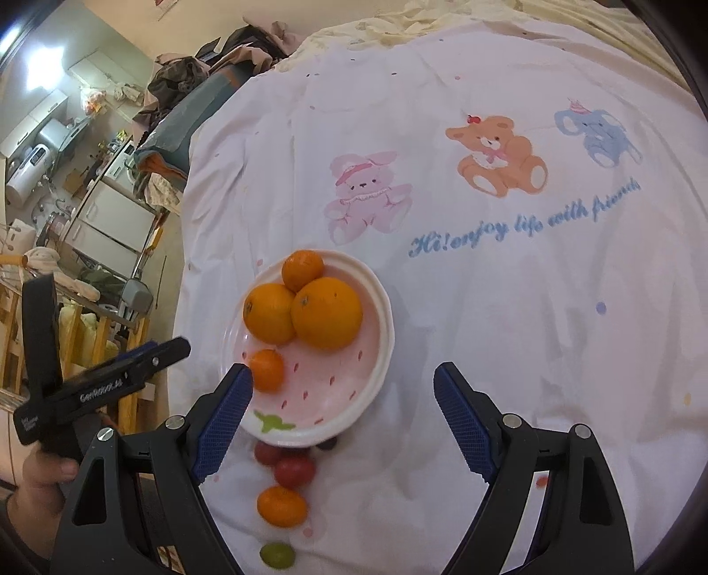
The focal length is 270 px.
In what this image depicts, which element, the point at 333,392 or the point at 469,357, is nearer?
the point at 469,357

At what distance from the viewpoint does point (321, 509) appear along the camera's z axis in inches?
7.29

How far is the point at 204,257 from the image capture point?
1.219 feet

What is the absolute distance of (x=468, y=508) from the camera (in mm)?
133

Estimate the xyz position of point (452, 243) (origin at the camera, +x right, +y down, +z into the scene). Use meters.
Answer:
(0.098, -0.046, 0.229)

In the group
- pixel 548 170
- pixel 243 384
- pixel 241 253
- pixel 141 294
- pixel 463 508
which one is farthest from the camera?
pixel 141 294

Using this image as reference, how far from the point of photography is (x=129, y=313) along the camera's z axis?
1628 mm

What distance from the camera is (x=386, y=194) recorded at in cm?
29.0

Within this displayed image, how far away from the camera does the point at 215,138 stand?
1.513 ft

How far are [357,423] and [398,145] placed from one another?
12.72 inches

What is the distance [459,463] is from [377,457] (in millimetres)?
67

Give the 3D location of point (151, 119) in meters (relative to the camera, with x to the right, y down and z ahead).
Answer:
(-0.637, -0.583, 0.598)

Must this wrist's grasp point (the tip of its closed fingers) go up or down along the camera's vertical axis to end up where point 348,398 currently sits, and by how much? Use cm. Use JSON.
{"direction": "down", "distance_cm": 5.2}

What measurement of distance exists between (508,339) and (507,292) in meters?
0.038

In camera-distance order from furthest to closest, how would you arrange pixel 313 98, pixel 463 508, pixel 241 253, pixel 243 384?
pixel 313 98 → pixel 241 253 → pixel 463 508 → pixel 243 384

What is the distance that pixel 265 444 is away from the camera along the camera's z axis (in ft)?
0.732

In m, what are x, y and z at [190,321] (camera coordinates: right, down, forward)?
(-0.209, 0.037, 0.332)

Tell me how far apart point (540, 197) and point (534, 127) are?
0.117 metres

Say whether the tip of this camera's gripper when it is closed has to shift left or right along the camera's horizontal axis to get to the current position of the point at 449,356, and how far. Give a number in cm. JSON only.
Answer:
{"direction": "right", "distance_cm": 8.1}

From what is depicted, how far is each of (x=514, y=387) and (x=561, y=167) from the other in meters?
0.228

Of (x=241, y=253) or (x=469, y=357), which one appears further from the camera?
(x=241, y=253)

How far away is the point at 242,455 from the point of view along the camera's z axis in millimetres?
242

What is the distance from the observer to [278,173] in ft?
1.307

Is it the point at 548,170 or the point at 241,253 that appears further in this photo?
the point at 241,253

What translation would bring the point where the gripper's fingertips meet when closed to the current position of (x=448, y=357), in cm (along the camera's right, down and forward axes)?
(8.1, 1.2, 6.7)

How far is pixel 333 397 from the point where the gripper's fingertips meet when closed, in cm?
12.0

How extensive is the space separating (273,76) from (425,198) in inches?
25.40
